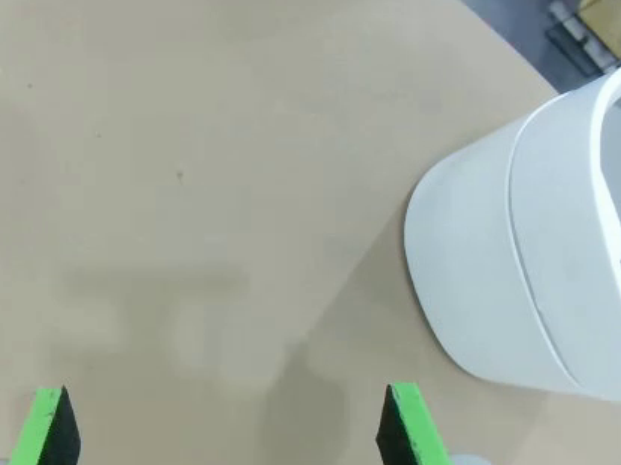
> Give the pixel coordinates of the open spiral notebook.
no open spiral notebook visible
